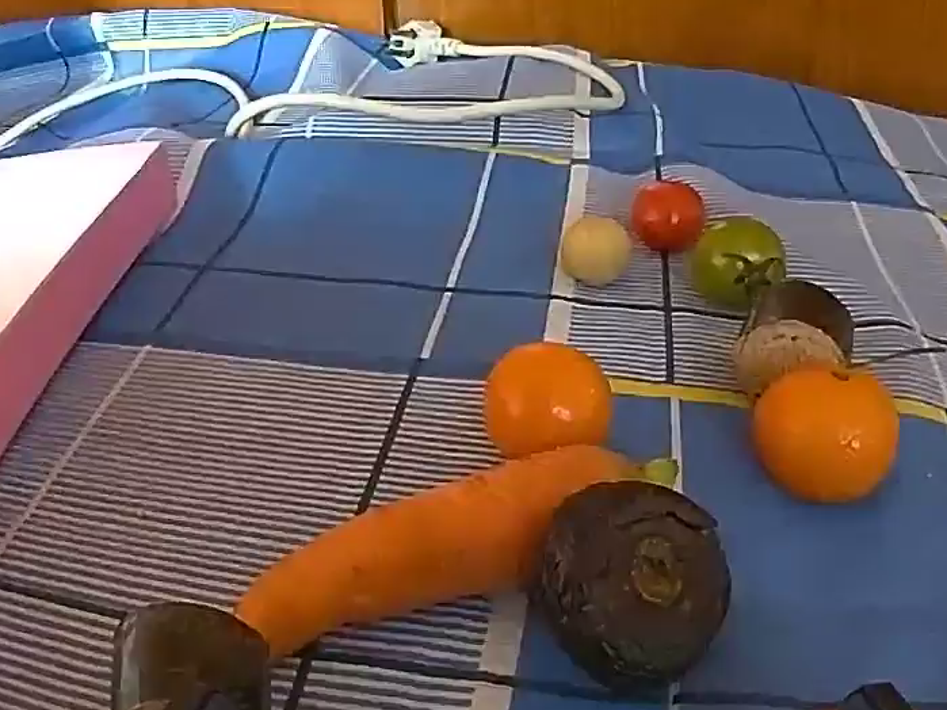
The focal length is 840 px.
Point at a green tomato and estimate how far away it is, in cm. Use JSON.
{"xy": [737, 260], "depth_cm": 27.3}
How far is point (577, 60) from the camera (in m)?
0.42
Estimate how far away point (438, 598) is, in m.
0.18
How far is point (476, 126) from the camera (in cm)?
38.0
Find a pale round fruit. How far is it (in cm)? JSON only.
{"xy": [594, 248], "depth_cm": 28.9}
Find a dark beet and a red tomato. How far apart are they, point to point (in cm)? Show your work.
Dark beet: at (633, 586), depth ≈ 16.2 cm
Red tomato: at (665, 216), depth ≈ 30.8 cm
Gap in the image plane ≈ 12.1 cm
Depth gap = 30.8 − 16.2 = 14.6 cm
Total distance = √(gap in the image plane² + depth gap²) = √(12.1² + 14.6²) = 19.0 cm
